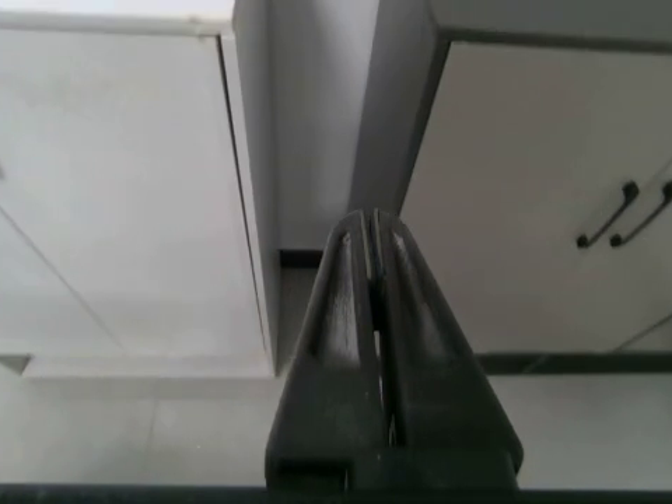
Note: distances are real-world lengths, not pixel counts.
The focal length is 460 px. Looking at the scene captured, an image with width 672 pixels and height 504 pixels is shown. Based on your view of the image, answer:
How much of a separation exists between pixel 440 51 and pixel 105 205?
406mm

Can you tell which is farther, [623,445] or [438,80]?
[623,445]

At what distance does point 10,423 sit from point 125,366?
0.823 ft

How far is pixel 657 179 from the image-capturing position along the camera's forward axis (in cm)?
57.6

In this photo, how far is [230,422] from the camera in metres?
1.030

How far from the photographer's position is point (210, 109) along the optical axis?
421 mm

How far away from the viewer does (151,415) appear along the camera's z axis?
1.016 m

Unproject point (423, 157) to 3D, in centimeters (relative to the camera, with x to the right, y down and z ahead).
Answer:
(9.5, -10.4, 50.3)

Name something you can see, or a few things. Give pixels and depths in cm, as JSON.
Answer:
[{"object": "white cabinet", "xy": [60, 196], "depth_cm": 52.3}]

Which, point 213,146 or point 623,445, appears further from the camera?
point 623,445

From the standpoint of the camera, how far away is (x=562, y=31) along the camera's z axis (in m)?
0.414

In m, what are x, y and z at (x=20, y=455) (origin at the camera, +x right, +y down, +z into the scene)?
(-0.660, 0.426, 0.949)

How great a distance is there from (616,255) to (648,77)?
1.213 ft

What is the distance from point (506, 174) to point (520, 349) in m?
0.670

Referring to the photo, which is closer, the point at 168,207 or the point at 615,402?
the point at 168,207

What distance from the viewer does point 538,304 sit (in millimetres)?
880

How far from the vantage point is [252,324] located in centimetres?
85.7

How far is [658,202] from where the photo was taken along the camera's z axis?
0.620 metres
